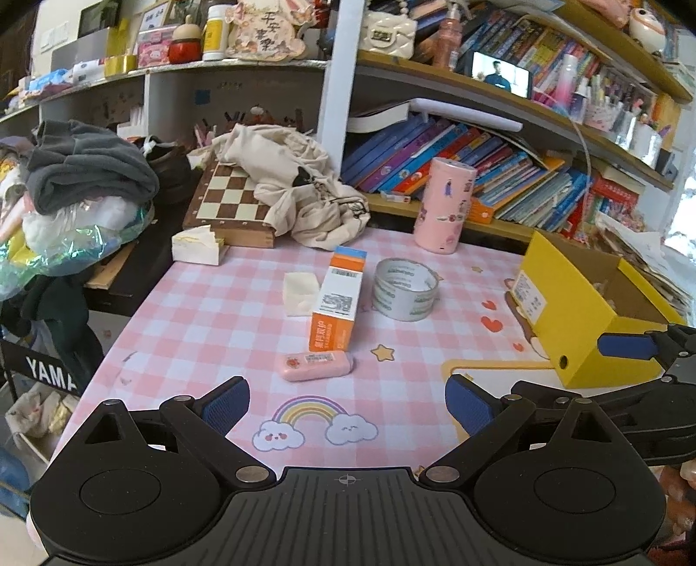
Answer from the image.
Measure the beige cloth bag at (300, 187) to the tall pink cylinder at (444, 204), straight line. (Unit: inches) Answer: My estimate is 9.5 inches.
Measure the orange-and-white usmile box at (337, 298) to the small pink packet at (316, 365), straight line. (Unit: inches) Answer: My estimate is 2.8 inches.
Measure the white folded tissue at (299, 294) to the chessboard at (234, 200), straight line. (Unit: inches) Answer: My estimate is 8.7 inches.
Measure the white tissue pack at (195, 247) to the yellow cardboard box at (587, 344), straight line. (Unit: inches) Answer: My estimate is 20.7 inches.
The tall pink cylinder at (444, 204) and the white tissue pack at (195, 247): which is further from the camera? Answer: The tall pink cylinder is deeper.
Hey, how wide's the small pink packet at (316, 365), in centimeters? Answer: Looks like 2.6 centimeters.
